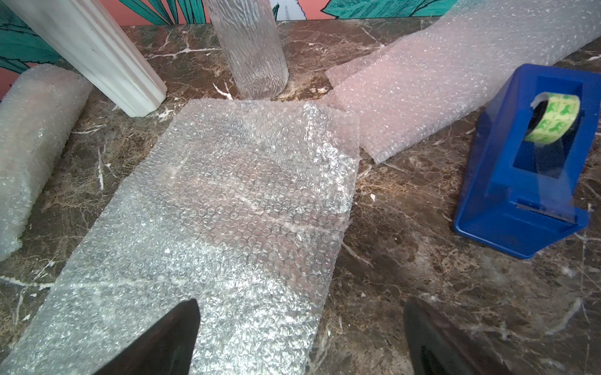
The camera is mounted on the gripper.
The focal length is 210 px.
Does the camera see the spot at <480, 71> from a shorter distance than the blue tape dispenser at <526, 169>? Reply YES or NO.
NO.
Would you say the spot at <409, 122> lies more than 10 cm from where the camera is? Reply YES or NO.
YES.
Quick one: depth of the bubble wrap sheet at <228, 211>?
25.3 cm.
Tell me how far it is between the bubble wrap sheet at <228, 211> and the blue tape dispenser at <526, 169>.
29.3 cm.
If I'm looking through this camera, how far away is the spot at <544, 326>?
16.9 cm.
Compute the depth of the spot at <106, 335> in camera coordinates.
21.4 cm.
